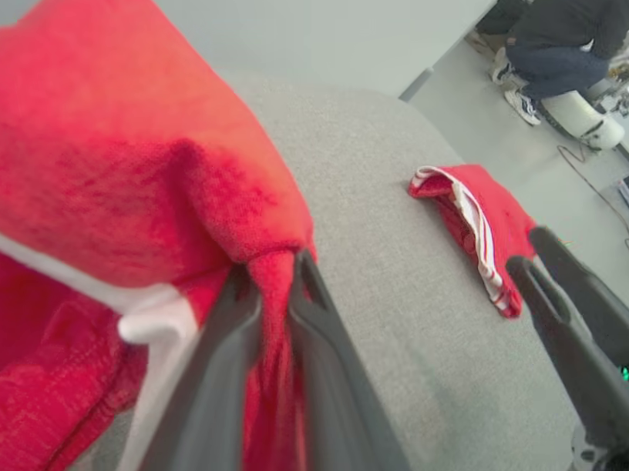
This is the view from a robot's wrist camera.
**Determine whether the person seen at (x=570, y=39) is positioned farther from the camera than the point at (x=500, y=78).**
nope

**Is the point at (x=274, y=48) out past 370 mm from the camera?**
yep

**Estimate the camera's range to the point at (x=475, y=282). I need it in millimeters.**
398 mm

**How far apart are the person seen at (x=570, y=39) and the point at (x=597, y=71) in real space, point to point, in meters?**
0.241 m

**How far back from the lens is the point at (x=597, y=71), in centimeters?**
220.3 cm

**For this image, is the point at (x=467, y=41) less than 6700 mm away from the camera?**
yep

